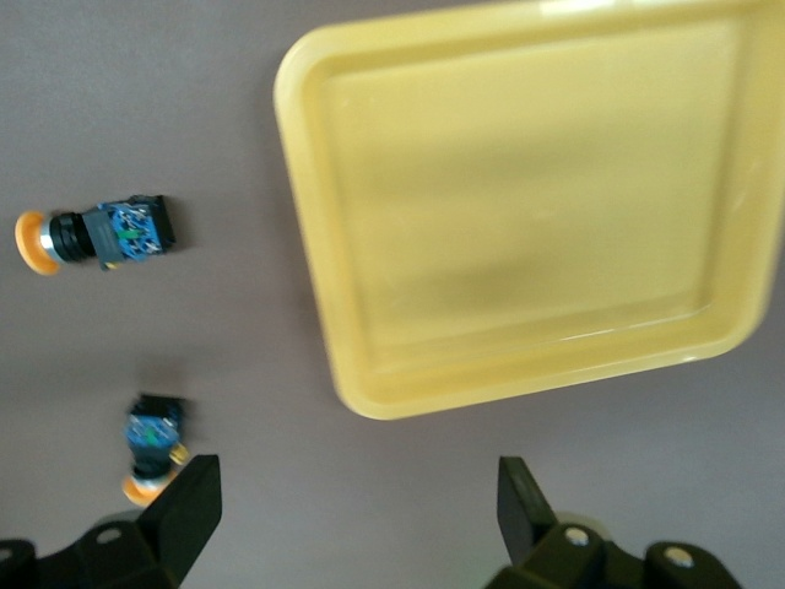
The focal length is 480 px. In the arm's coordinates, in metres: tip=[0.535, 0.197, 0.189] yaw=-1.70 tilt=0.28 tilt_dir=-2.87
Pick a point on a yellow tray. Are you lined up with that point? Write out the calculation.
Yellow tray: pixel (537, 187)
Where the gripper would land: (348, 292)
Error right in the picture ≈ 0.134 m
Error up in the picture ≈ 0.065 m
Picture right, in the arm's axes = (cos(yaw), sin(yaw)) = (cos(-1.70), sin(-1.70)) = (-0.129, -0.992)
Picture up, in the arm's axes = (-sin(yaw), cos(yaw)) = (0.992, -0.129)
Move = error right × picture right + error up × picture up = 0.134 × (-0.129, -0.992) + 0.065 × (0.992, -0.129) = (0.047, -0.141) m
Target = tip + move = (0.535, 0.197) + (0.047, -0.141) = (0.582, 0.056) m
Distance to move = √(0.047² + (-0.141)²) = 0.149 m
Lined up (within 0.02 m)? 0.149 ≥ 0.02, so no
